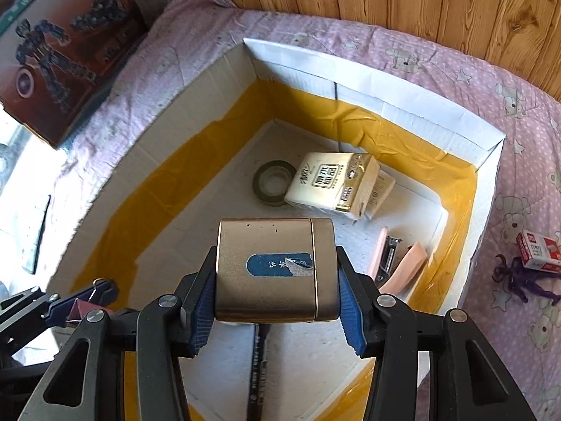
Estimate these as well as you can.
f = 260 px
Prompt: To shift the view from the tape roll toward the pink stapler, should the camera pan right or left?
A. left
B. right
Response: B. right

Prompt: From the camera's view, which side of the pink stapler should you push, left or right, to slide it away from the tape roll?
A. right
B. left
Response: B. left

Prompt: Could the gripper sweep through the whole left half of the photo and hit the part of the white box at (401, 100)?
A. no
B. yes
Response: A. no

